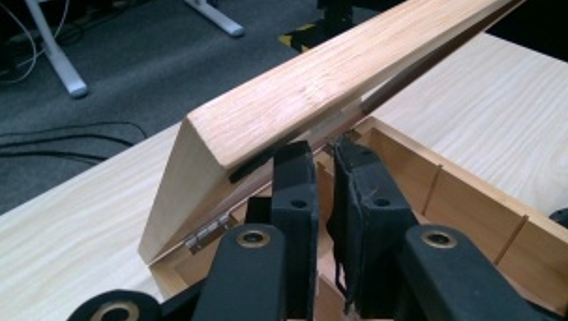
So how far away from us is the lid at x=375, y=62 in this picture?
Answer:
Approximately 9.9 centimetres.
What is the distance between the camera and the point at x=32, y=42?
Answer:
Estimated at 187.9 centimetres.
How far does the point at x=437, y=275 lie from the point of view of this shot?
Answer:
The point at x=437, y=275 sits about 6.2 centimetres away.
Which sits in front relative to the camera, the point at x=137, y=59 or the point at x=462, y=141?
Answer:
the point at x=462, y=141
Between the point at x=165, y=61 and the point at x=27, y=154, what's closest to the camera?
Answer:
The point at x=27, y=154 is the nearer one.
Camera-to-point at x=362, y=303 range?
Answer:
About 8.2 centimetres.
Measure how far the point at x=362, y=303 and the lid at x=375, y=62 are from each other.
Answer:
About 5.5 centimetres apart.
What's the spatial distance between the point at x=137, y=59 and the point at x=27, y=154?
Answer:
Just about 66.4 centimetres.
